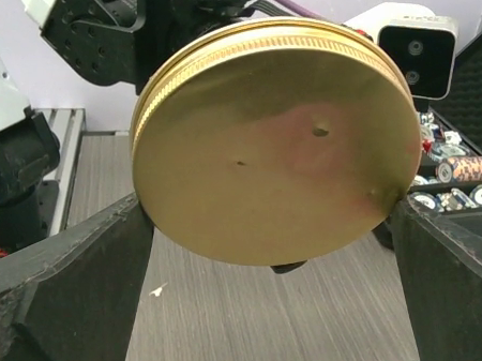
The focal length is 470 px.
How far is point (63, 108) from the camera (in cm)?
76.5
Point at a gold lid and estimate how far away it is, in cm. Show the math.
Pixel: (277, 139)
Edge pixels: (131, 148), (419, 134)
Size in the image = sqrt((419 - 131)^2 + (148 - 134)^2) = 288 px
Actual size: about 7.5 cm
Distance = focal length * actual size / size in the image = 470 * 7.5 / 288 = 12.2 cm
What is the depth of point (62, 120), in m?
0.730
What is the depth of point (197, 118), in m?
0.112
